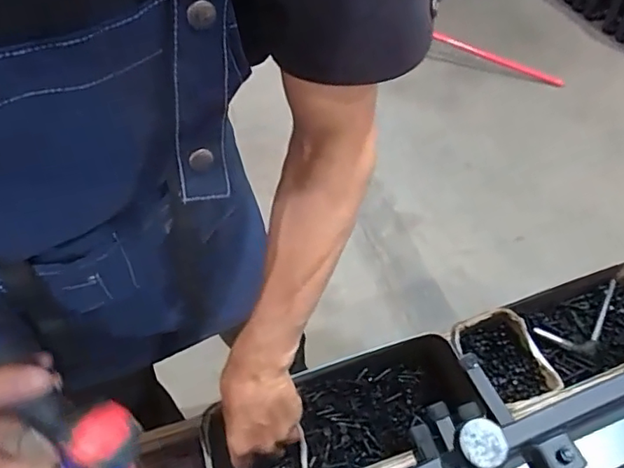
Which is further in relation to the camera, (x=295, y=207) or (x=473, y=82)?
(x=473, y=82)

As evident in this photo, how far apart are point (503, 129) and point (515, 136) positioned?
51mm

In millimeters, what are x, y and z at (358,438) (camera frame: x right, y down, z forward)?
(56, 244, 664)

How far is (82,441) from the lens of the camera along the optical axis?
0.455m

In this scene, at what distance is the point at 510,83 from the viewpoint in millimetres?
2068

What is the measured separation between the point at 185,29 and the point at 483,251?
1484 millimetres

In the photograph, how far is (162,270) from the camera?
1.905 ft

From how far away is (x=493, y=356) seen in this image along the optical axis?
72.2 centimetres

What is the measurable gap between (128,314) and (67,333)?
64mm

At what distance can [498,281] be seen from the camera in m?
1.538

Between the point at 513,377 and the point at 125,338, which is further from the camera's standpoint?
the point at 513,377

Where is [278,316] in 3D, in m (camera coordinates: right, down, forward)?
(-0.030, 0.075, 0.505)

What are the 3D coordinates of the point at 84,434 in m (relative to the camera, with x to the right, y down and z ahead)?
(-0.186, 0.163, 0.458)

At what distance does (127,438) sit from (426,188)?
4.527 ft

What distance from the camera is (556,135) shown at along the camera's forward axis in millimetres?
2005

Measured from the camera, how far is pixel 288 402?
0.563 metres

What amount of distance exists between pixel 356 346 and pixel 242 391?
0.855 metres

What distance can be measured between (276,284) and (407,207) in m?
1.231

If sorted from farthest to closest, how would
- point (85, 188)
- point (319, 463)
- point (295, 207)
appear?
point (319, 463) > point (295, 207) > point (85, 188)

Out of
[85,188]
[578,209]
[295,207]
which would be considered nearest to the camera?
[85,188]

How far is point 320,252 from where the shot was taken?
18.56 inches

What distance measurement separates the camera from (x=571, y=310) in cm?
78.1

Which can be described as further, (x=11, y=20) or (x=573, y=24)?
(x=573, y=24)
